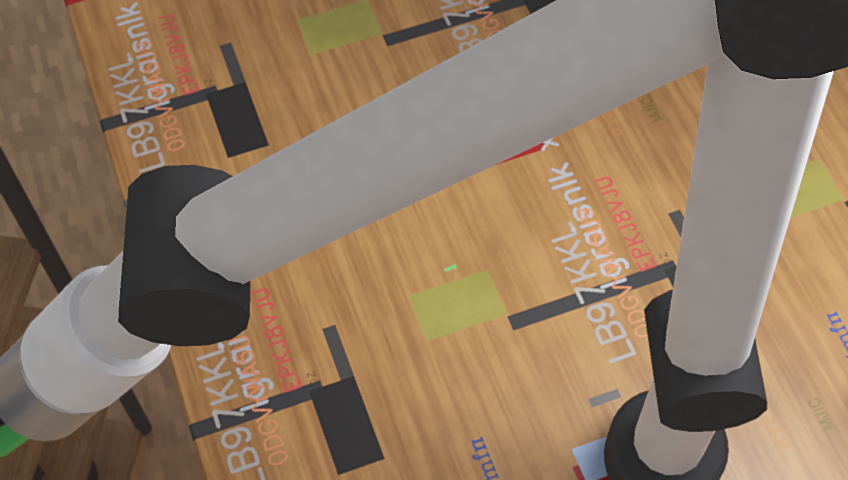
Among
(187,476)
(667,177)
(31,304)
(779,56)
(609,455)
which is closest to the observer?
(779,56)

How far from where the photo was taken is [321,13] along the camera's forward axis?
1034 millimetres

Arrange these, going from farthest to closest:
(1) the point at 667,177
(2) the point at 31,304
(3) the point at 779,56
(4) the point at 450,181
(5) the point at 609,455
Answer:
(2) the point at 31,304 → (1) the point at 667,177 → (5) the point at 609,455 → (4) the point at 450,181 → (3) the point at 779,56

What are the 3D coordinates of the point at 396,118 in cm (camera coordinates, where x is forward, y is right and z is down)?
(48.9, -1.0, -4.6)

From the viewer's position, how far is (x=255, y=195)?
0.53m

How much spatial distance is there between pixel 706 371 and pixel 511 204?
30.5 cm

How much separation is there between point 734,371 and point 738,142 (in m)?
0.22

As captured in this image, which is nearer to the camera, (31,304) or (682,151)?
(682,151)

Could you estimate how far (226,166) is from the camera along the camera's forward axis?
96.4cm

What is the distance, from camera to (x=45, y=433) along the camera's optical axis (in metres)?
0.68

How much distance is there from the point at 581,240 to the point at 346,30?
0.26 metres

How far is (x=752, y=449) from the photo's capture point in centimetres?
84.8

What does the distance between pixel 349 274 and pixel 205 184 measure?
0.35 metres

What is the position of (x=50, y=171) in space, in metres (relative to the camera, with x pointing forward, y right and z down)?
(1.933, -0.559, -0.103)

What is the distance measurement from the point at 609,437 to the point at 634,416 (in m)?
0.02

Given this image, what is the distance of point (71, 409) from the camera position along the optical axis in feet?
2.15

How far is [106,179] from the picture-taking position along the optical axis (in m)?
1.92

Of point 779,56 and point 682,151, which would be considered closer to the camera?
point 779,56

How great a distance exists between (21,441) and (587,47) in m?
0.46

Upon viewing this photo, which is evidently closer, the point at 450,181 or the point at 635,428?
the point at 450,181

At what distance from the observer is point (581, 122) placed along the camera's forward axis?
46.7cm

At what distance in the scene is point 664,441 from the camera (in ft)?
2.50

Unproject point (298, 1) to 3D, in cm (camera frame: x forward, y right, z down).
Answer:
(104.1, -10.1, -19.2)
